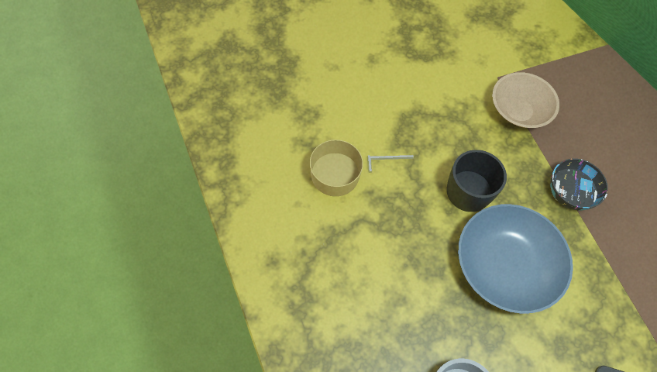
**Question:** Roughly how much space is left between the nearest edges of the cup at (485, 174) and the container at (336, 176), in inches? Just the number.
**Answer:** 5

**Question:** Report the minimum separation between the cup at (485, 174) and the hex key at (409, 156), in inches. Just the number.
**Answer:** 2

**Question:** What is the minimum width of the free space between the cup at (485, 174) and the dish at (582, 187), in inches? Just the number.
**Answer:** 3

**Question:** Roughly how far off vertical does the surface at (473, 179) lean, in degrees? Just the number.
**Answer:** 90

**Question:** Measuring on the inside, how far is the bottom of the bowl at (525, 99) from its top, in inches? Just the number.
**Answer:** 1

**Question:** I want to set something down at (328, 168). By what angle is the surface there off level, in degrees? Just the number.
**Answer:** 0

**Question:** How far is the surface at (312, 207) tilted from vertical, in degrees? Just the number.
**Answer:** 90

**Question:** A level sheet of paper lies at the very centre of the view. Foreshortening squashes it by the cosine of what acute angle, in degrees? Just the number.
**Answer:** 26

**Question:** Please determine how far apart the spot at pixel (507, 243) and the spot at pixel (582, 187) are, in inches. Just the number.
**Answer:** 6

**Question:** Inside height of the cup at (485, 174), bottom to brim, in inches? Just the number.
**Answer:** 2

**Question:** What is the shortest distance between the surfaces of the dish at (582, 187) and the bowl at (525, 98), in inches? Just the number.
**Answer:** 2

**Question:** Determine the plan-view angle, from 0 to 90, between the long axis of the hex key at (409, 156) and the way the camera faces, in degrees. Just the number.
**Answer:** 84

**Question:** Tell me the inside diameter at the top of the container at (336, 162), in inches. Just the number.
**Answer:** 3

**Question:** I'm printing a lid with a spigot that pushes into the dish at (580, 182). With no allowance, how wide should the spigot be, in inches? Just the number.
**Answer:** 3

